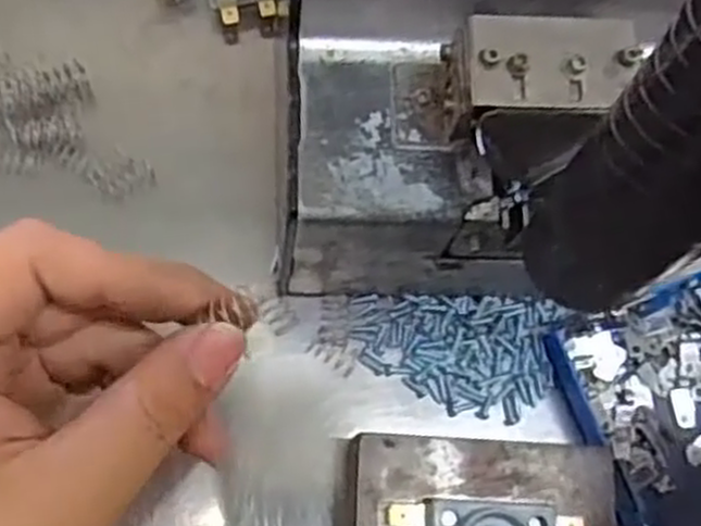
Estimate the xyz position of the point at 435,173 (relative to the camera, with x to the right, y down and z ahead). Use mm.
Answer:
(22, -24, 237)

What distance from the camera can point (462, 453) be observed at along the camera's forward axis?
26.7cm

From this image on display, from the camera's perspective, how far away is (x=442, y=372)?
30.0cm

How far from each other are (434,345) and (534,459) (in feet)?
0.175

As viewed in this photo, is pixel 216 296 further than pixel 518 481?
No

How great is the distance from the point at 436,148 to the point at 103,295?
3.87 inches

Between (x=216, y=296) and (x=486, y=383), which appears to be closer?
(x=216, y=296)

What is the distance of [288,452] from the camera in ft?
0.934

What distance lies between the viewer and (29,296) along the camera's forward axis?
0.194 metres

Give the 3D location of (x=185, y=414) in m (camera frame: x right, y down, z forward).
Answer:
(-0.040, 0.037, 0.204)

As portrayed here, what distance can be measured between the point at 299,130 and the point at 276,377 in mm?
93

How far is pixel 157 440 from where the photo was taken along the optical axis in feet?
0.655

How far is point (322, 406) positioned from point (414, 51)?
4.70 inches

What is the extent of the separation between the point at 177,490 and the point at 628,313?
0.165m

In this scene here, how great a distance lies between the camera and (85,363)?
8.76 inches

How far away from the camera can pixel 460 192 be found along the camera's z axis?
0.775 feet

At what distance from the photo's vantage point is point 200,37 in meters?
0.341

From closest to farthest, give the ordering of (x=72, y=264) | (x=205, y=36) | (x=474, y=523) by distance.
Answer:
(x=72, y=264) → (x=474, y=523) → (x=205, y=36)

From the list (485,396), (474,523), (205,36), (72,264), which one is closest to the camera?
(72,264)

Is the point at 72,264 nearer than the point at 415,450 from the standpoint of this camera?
Yes

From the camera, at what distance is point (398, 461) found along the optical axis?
26.5 cm

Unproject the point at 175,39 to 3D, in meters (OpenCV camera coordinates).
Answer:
(-0.070, -0.088, 0.339)

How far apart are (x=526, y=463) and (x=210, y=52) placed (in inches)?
7.66
